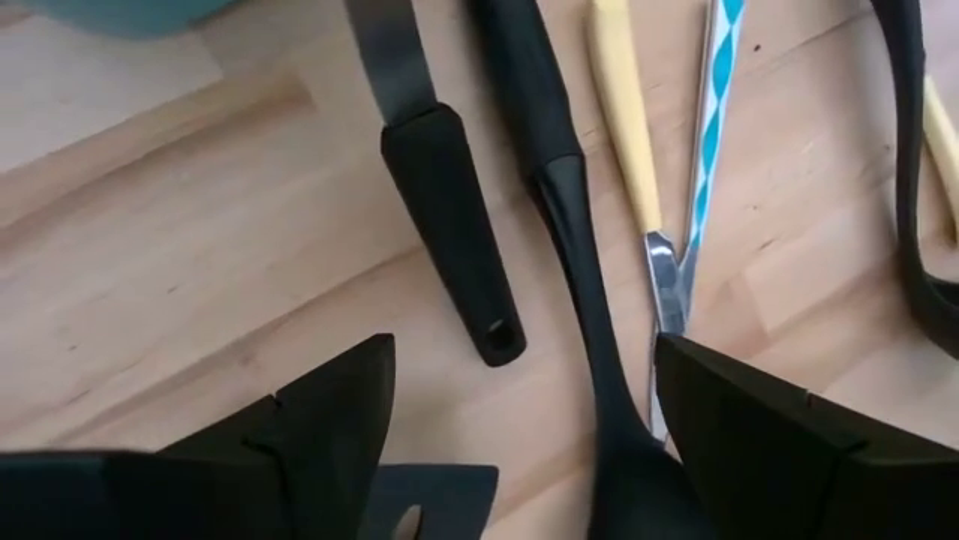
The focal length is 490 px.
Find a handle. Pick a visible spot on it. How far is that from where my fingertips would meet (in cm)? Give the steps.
Where the fingertips would meet: at (528, 359), depth ≈ 11.0 cm
Handle: at (610, 32), depth ≈ 21.1 cm
Forward = object depth − fingertip depth = 21.1 − 11.0 = 10.1 cm
Right of the fingertips ≈ 4.5 cm
Down from the fingertips ≈ -12.5 cm
Total distance = √(forward² + right² + down²) = √(10.1² + 4.5² + (-12.5)²) = 16.7 cm
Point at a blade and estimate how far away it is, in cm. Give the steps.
Location: (397, 50)
Edges: (365, 64), (421, 48)
Size in pixels = √((421 − 365)² + (64 − 48)²) = 58 px
Physical size ≈ 1.7 cm
Distance from the camera = focal length × physical size / size in pixels = 490 × 1.7 / 58 = 14.4 cm
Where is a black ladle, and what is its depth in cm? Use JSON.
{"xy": [648, 507], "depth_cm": 23.0}
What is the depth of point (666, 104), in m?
0.234
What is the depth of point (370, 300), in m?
0.211
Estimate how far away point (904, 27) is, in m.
0.239
